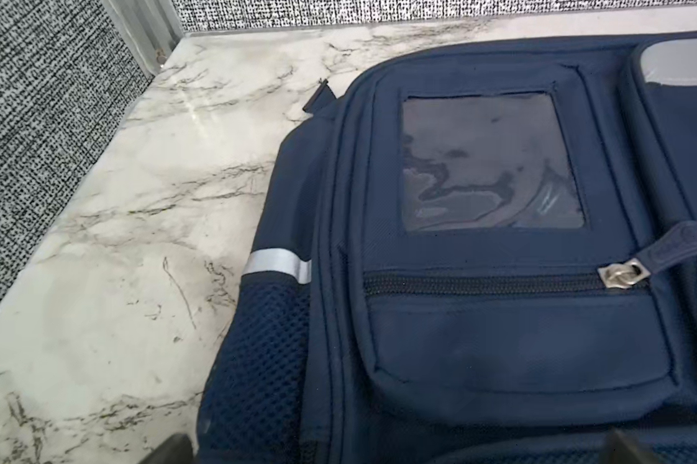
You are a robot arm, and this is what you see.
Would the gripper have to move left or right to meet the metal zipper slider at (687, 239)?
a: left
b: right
b

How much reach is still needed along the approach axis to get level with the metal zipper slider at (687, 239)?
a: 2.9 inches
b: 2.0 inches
a

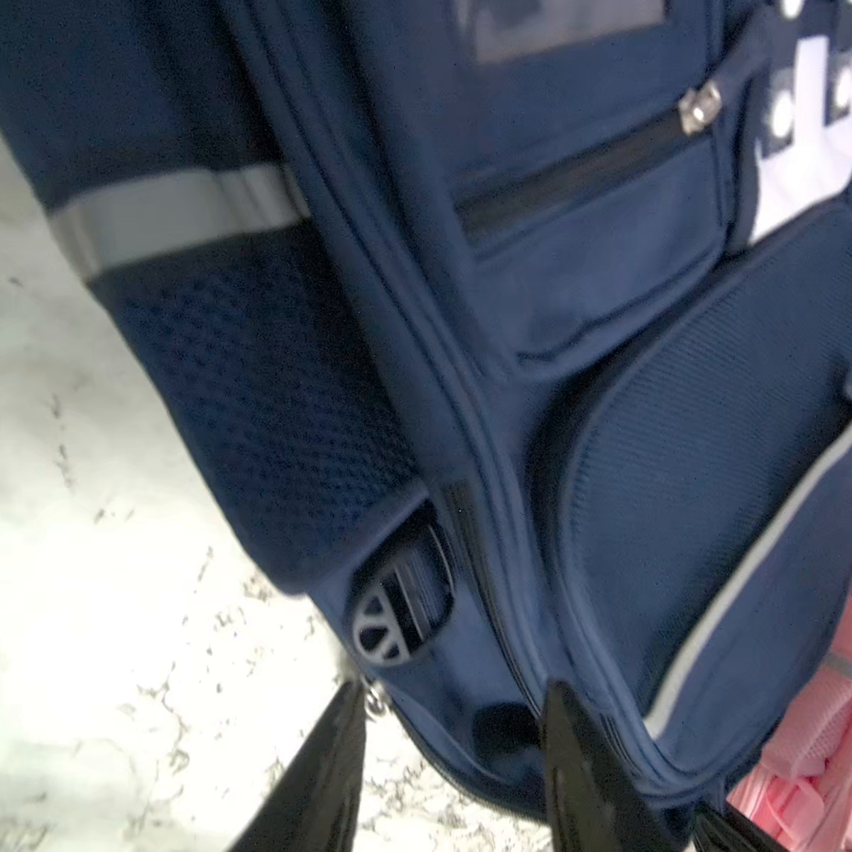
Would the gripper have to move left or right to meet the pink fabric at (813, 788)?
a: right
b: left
a

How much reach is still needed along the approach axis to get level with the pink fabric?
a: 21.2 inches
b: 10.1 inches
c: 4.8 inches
c

